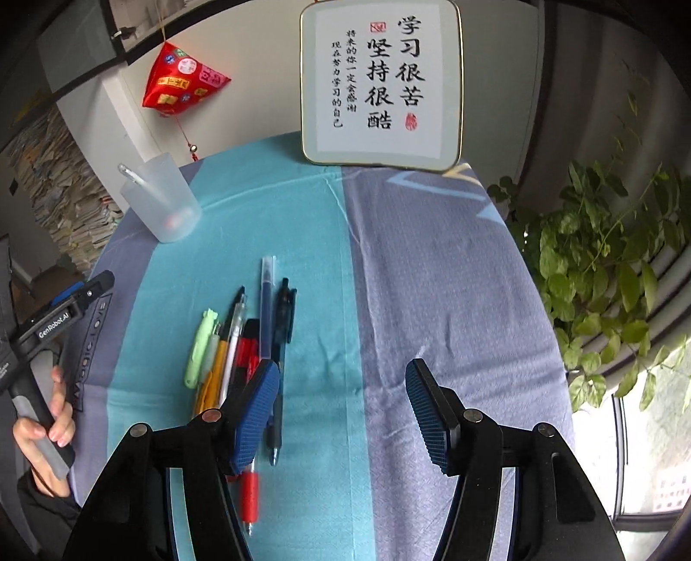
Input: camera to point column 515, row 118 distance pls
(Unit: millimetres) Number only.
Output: 490
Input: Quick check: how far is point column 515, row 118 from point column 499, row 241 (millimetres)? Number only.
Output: 608
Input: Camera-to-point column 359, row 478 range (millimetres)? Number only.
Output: 133
